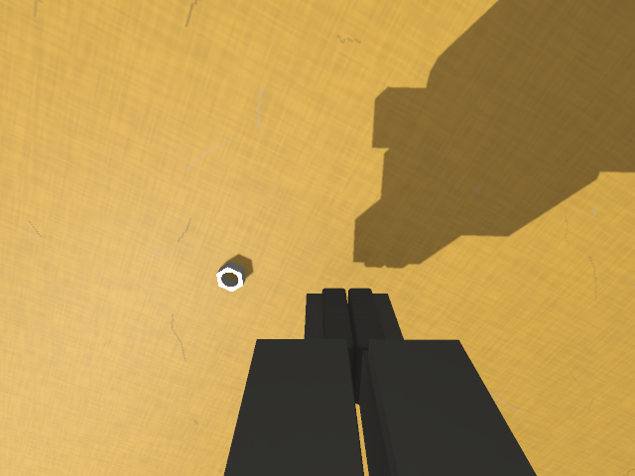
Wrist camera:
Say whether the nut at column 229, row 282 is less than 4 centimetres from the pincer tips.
No.
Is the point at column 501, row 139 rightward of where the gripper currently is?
Yes.
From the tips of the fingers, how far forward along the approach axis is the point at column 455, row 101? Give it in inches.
Still 0.9 inches.
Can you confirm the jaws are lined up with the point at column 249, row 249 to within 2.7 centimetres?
No.
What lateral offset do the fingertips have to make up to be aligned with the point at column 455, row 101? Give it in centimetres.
Maybe 3.5 centimetres right.
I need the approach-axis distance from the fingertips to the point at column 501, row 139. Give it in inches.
0.9 inches from the fingertips.
